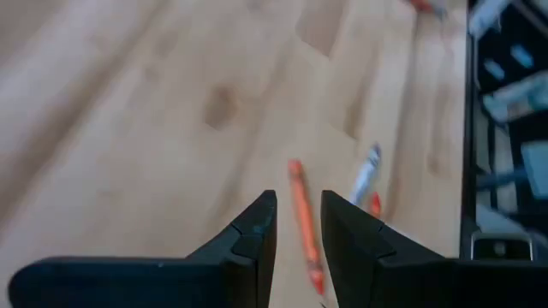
whats the distance gripper tips -> the orange-red crayon at pixel (301, 201)
Report lengths in mm.
Answer:
about 87 mm
